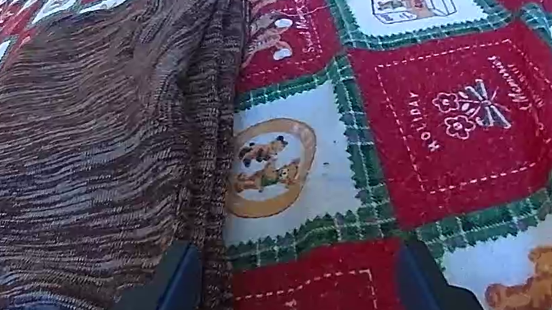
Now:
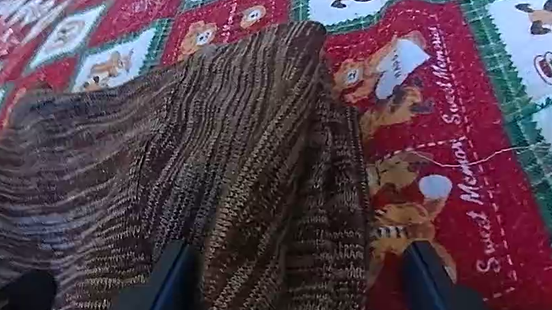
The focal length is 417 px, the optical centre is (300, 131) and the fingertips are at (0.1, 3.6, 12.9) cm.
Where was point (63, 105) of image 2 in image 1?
[74, 18]
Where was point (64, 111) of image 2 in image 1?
[77, 22]
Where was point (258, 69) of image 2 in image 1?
out of view
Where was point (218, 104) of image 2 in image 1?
out of view
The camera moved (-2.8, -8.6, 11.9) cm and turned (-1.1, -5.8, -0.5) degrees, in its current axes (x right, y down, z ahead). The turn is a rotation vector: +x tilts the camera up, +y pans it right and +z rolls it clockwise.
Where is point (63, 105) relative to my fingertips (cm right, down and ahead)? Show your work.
Same point in image 1: (74, 18)
Lens distortion: too large to triangulate
Depth: about 19.5 cm
Right of the camera: about -12.6 cm
Down from the camera: about -1.4 cm
From the fingertips = (right, down, depth) - fingertips = (-12.6, -1.4, 19.5) - (0.1, 3.6, 12.9) = (-12.7, -5.0, 6.6) cm
Between the fingers? no
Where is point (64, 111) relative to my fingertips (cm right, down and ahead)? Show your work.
Same point in image 1: (77, 22)
Lens distortion: too large to triangulate
Depth: about 19.2 cm
Right of the camera: about -12.4 cm
Down from the camera: about -1.0 cm
From the fingertips = (right, down, depth) - fingertips = (-12.4, -1.0, 19.2) - (0.1, 3.6, 12.9) = (-12.5, -4.6, 6.3) cm
Between the fingers? no
